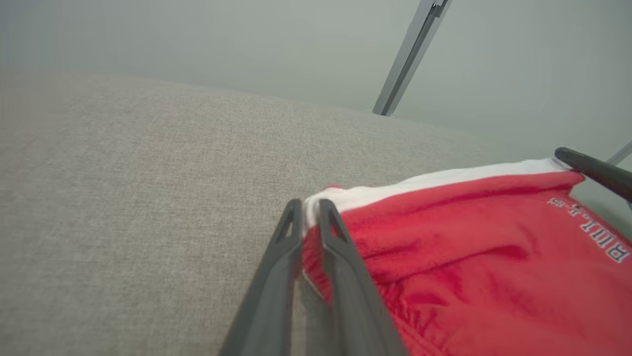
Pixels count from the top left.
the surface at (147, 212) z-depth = 12.4 cm
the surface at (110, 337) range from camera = 8.4 cm
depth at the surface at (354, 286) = 6.3 cm
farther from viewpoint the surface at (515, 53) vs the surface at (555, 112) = the surface at (555, 112)
